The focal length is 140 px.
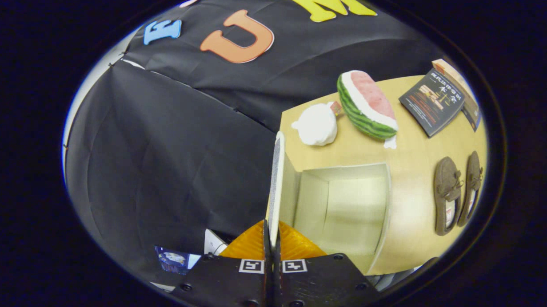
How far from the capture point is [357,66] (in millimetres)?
446

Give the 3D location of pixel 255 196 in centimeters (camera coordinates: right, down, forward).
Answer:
(-14.3, 39.4, 108.9)

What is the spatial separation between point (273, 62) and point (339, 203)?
72.9 cm

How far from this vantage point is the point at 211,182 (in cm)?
88.5

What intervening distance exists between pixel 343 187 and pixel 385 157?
0.563ft

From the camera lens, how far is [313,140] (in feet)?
1.536

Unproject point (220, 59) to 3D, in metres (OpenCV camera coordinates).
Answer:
(-0.281, -0.568, 0.548)

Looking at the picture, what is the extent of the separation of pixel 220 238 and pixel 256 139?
3.005 ft

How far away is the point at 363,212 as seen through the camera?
302 mm

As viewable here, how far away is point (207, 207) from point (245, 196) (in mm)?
308

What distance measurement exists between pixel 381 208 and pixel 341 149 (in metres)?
0.263

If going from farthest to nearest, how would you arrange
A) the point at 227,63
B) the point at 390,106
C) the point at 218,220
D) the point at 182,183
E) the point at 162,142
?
the point at 218,220
the point at 182,183
the point at 162,142
the point at 227,63
the point at 390,106

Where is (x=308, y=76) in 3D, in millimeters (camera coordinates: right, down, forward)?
(169, -447, 601)

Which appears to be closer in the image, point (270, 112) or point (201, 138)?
point (201, 138)

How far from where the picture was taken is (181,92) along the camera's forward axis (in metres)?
0.681

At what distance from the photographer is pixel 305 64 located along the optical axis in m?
0.537

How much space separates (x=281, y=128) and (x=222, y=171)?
1.668 ft

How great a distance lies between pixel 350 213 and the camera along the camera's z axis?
0.329 meters

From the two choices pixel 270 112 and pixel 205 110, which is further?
pixel 270 112

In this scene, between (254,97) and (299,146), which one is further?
(254,97)

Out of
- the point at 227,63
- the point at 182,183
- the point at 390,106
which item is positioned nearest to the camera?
the point at 390,106

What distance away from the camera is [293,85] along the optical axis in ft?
2.241

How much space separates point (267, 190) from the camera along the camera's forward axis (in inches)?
45.26
